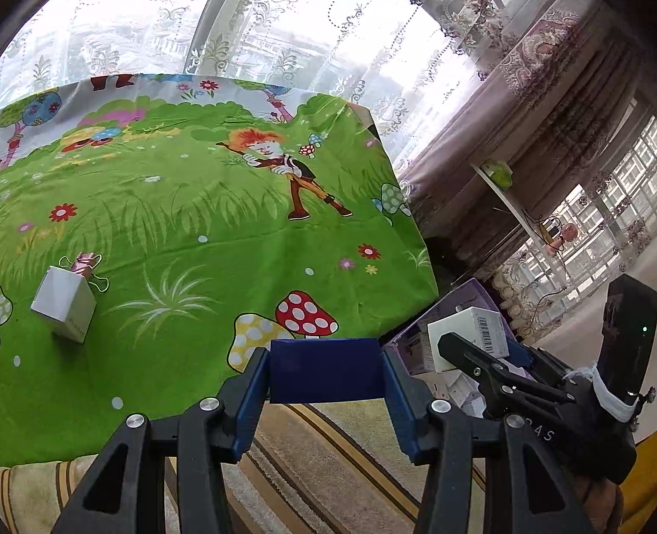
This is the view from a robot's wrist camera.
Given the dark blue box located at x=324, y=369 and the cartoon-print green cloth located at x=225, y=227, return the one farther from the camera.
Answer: Comparing the dark blue box located at x=324, y=369 with the cartoon-print green cloth located at x=225, y=227, the object at greater depth is the cartoon-print green cloth.
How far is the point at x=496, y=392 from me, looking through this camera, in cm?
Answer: Along the camera's viewing axis, the point at x=496, y=392 is 10.4 cm out.
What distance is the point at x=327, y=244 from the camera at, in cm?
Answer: The camera is separated from the point at x=327, y=244 by 33.2 cm.
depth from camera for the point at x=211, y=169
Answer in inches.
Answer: Measured from the camera, the point at x=211, y=169 is 12.8 in away.
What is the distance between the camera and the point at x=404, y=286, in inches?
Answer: Measured from the camera, the point at x=404, y=286 is 13.8 in away.
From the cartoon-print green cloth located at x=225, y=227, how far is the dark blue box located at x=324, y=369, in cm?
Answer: The distance separating the cartoon-print green cloth located at x=225, y=227 and the dark blue box located at x=324, y=369 is roughly 22.3 cm.
